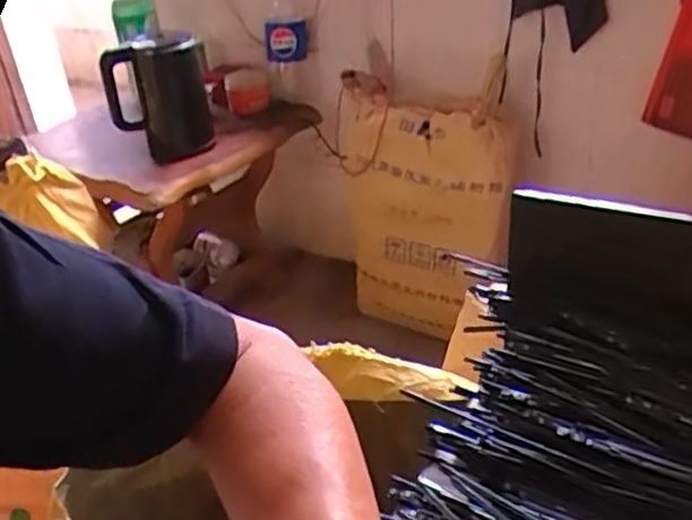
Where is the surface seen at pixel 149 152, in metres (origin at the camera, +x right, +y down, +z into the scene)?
(-0.424, -0.233, 1.577)

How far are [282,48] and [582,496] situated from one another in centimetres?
146.5

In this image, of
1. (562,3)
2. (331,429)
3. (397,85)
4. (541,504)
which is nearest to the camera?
(331,429)

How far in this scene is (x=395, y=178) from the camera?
59.32 inches

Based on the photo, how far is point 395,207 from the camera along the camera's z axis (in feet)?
5.067

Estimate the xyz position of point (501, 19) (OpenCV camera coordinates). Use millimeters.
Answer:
(309, -478, 1450)

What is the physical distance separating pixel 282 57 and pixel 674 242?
1.376 meters

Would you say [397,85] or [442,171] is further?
[397,85]

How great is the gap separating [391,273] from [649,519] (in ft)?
4.280

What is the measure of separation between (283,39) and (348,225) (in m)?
0.465

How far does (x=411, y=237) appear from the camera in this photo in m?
1.550

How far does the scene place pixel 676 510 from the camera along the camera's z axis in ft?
1.163

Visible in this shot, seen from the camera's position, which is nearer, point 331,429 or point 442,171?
point 331,429

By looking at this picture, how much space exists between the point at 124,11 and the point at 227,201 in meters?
0.523

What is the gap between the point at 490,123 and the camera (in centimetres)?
137.0

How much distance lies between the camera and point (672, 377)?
396mm

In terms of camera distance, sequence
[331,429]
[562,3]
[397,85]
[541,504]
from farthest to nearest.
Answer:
1. [397,85]
2. [562,3]
3. [541,504]
4. [331,429]

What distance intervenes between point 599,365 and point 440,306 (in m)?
1.190

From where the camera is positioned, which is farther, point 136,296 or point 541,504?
point 541,504

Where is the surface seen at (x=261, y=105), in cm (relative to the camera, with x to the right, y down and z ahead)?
(-19.6, -35.9, 169.5)

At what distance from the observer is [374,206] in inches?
64.39

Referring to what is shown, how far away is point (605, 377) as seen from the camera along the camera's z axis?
40.1 cm

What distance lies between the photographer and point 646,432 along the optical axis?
1.242 feet
